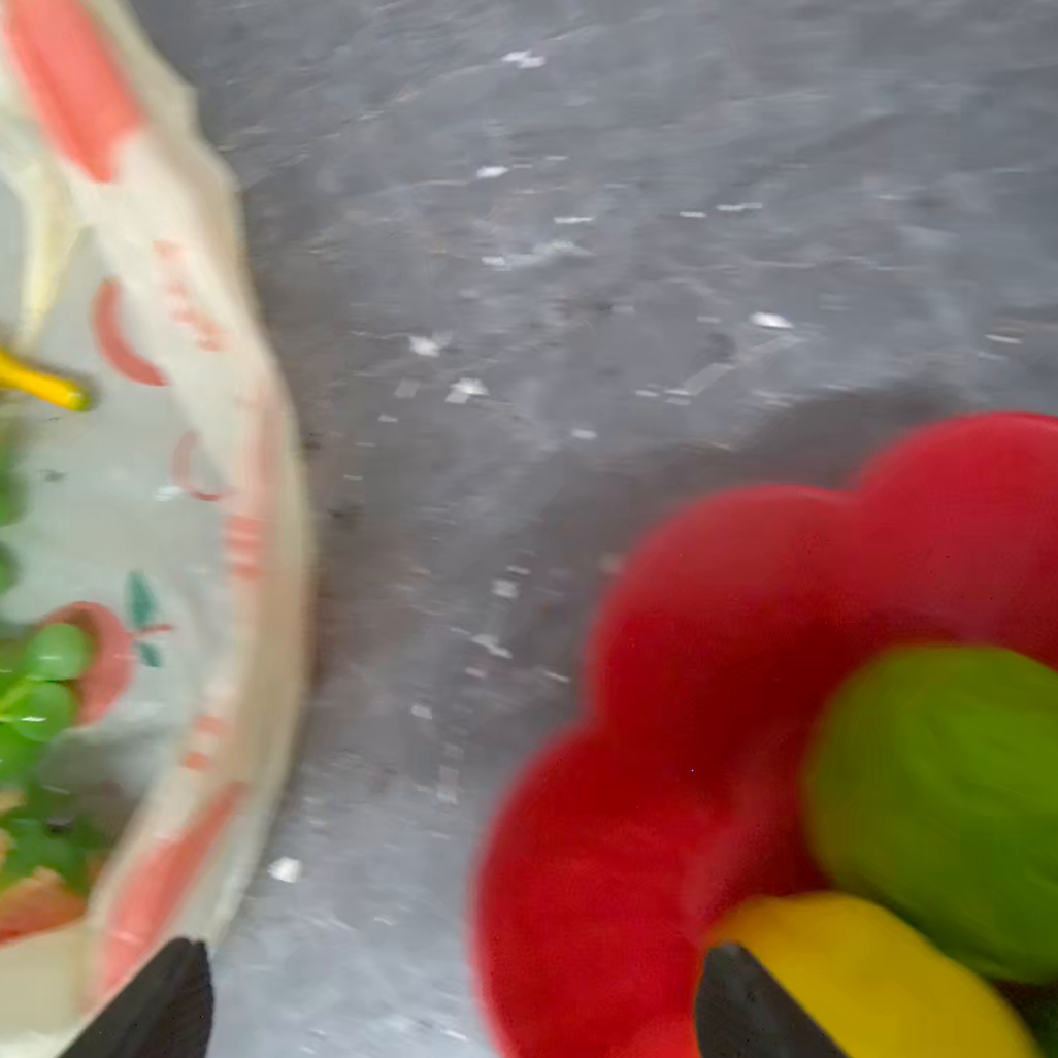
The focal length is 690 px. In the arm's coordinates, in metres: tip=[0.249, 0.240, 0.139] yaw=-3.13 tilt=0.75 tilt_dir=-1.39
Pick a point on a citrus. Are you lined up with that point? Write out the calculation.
Citrus: pixel (880, 1007)
Going straight down, the gripper lands at: (495, 885)
Offset right in the image ≈ 0.080 m
Offset up in the image ≈ -0.019 m
Image right, in the arm's axes = (cos(yaw), sin(yaw)) = (cos(-3.13), sin(-3.13)) = (-1.000, -0.012)
Image up, in the arm's axes = (-sin(yaw), cos(yaw)) = (0.012, -1.000)
Move = offset right · image right + offset up · image up = 0.080 · (-1.000, -0.012) + (-0.019) · (0.012, -1.000) = (-0.080, 0.018) m
Goal = tip + move = (0.249, 0.240) + (-0.080, 0.018) = (0.169, 0.258) m
Distance to move = √((-0.080)² + 0.018²) = 0.082 m
Lined up (within 0.02 m)? 0.082 ≥ 0.02, so no
